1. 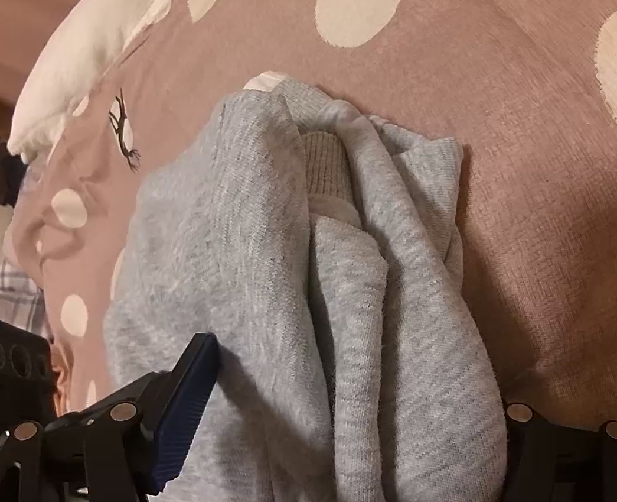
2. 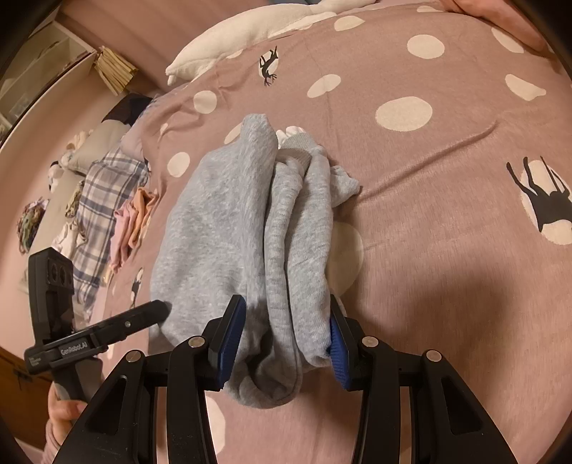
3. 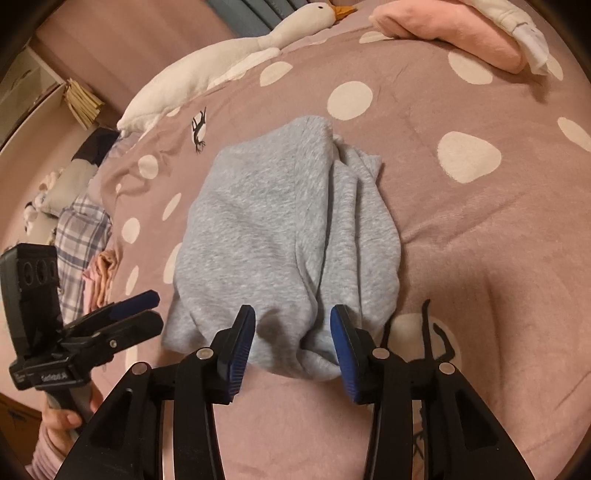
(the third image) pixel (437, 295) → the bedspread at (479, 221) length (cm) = 6.6
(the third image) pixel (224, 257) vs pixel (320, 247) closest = pixel (320, 247)
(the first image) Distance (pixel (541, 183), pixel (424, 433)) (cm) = 8.2
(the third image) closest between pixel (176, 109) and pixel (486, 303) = pixel (486, 303)
